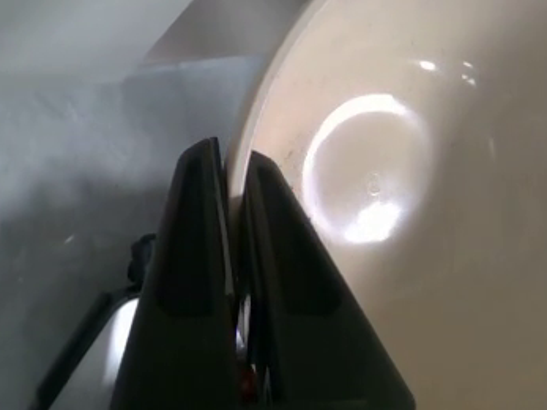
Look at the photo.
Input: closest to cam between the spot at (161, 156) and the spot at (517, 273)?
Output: spot at (517, 273)
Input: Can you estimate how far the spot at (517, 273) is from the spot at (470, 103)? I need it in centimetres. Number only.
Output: 5.7
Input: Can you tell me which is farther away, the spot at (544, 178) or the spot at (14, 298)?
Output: spot at (14, 298)
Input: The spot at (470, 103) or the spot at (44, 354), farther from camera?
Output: spot at (44, 354)
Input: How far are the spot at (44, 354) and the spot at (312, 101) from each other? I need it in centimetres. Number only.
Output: 67.6
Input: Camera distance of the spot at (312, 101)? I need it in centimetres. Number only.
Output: 15.3
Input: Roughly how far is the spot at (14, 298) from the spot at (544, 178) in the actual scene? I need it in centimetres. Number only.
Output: 66.9
